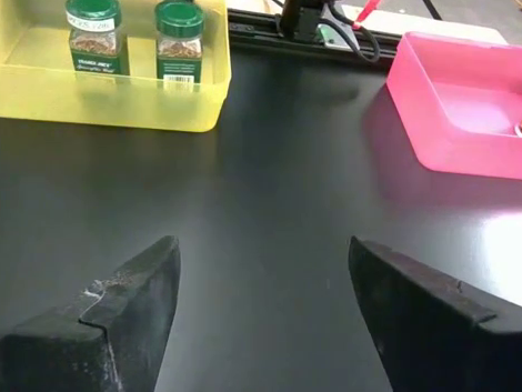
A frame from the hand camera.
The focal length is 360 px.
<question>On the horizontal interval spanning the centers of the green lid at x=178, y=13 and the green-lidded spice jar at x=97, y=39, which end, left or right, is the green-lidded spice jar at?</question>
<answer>Left</answer>
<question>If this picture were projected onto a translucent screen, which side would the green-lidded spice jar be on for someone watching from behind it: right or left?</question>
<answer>Right</answer>
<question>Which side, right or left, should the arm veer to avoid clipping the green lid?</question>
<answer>Right</answer>
